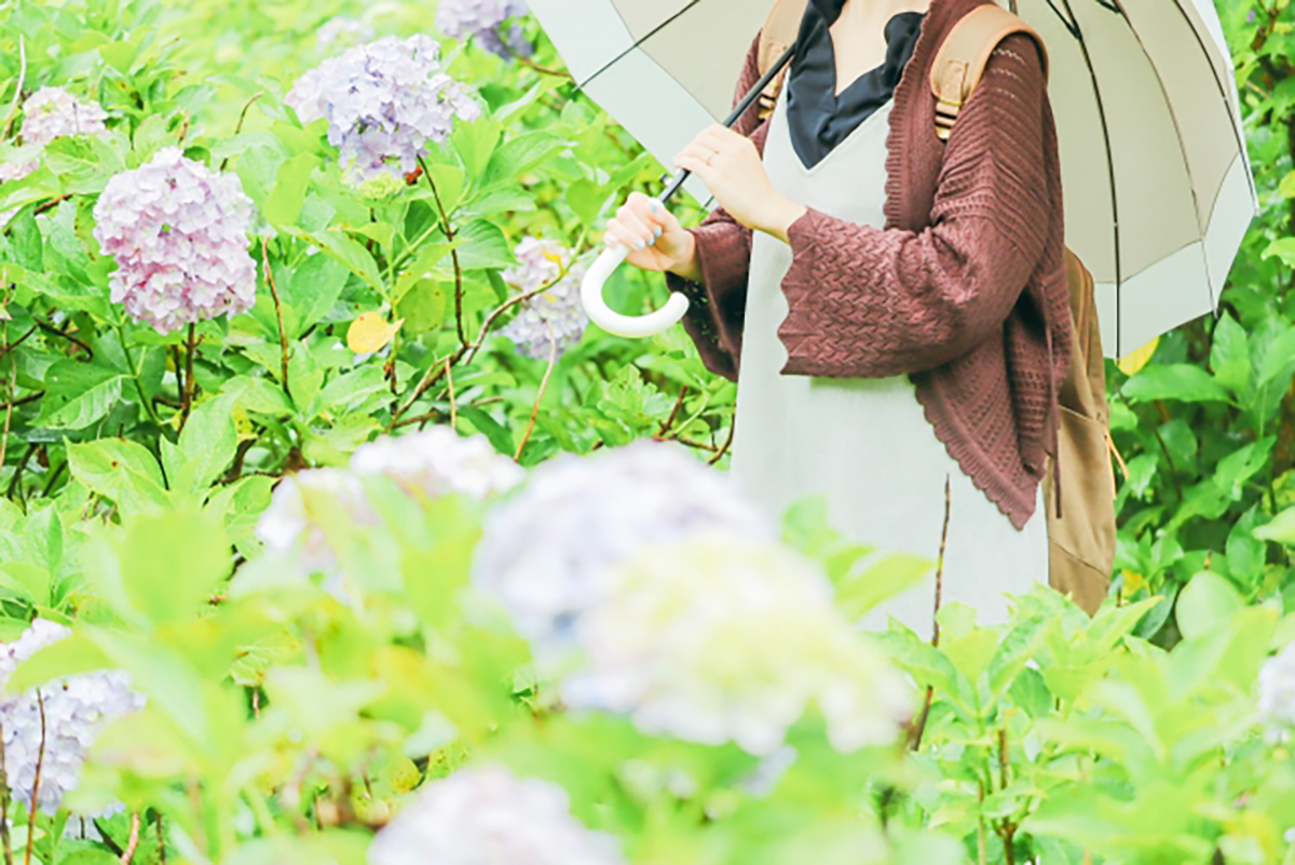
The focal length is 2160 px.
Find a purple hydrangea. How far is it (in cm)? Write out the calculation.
Pixel: (383, 104)
Edge pixels: (287, 104), (472, 98)
Size in the image = sqrt((472 - 287)^2 + (104 - 98)^2) = 185 px
True size: about 19.9 cm
Depth = focal length * true size / size in the image = 2160 * 19.9 / 185 = 232.3 cm
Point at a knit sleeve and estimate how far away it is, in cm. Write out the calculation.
Pixel: (939, 260)
Edge pixels: (817, 375), (1045, 95)
Size in the image = sqrt((1045 - 817)^2 + (375 - 95)^2) = 361 px
True size: about 37.1 cm
Depth = focal length * true size / size in the image = 2160 * 37.1 / 361 = 222.0 cm
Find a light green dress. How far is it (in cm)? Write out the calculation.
Pixel: (863, 418)
Edge pixels: (778, 99), (930, 632)
Size in the image = sqrt((930 - 778)^2 + (632 - 99)^2) = 554 px
True size: about 60.9 cm
Depth = focal length * true size / size in the image = 2160 * 60.9 / 554 = 237.4 cm
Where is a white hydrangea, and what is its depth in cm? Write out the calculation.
Pixel: (732, 650)
Edge pixels: (576, 622), (905, 684)
Size in the image = sqrt((905 - 576)^2 + (684 - 622)^2) = 335 px
True size: about 18.7 cm
Depth = focal length * true size / size in the image = 2160 * 18.7 / 335 = 120.6 cm
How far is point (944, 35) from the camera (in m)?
2.26
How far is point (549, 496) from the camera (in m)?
1.24
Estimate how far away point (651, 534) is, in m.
1.23
